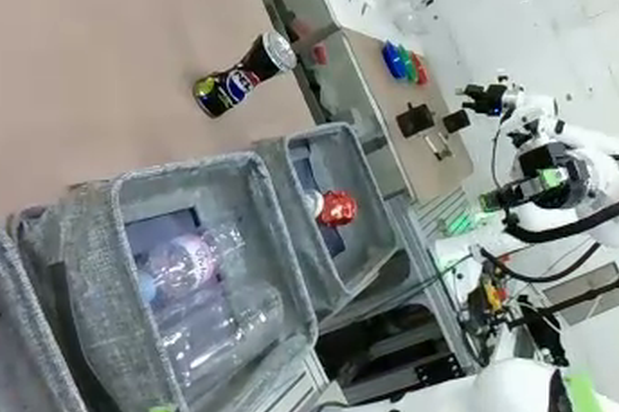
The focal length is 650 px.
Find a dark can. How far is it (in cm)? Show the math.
Pixel: (222, 92)
Endpoints: (198, 103), (288, 44)
Span in pixels = sqrt((288 - 198)**2 + (103 - 44)**2) = 108 px
Physical span ~ 14.0 cm
Depth = focal length * physical span / span in pixels = 650 * 14.0 / 108 = 84.3 cm
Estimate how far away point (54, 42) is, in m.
0.600
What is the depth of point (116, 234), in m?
0.434
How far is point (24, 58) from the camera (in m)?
0.553
